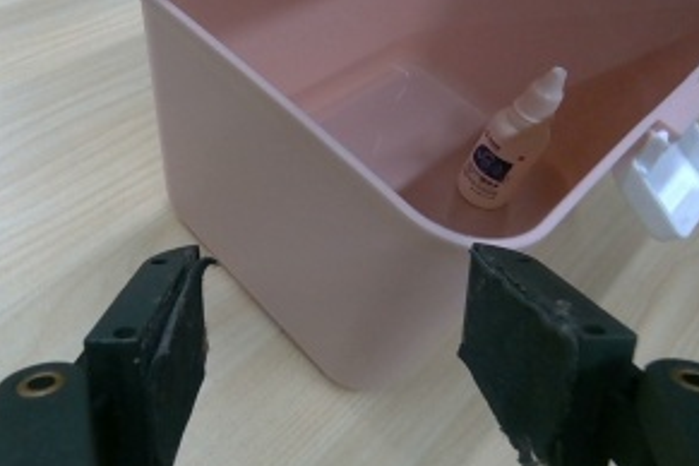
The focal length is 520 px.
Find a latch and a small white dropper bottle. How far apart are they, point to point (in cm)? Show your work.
Latch: at (678, 174), depth ≈ 17.0 cm
Small white dropper bottle: at (510, 140), depth ≈ 25.5 cm
Gap in the image plane ≈ 3.5 cm
Depth gap = 25.5 - 17.0 = 8.5 cm
Total distance = sqrt(gap in the image plane^2 + depth gap^2) = sqrt(3.5^2 + 8.5^2) = 9.2 cm
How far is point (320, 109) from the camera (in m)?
0.314
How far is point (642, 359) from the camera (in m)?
0.257
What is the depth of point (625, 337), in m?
0.068
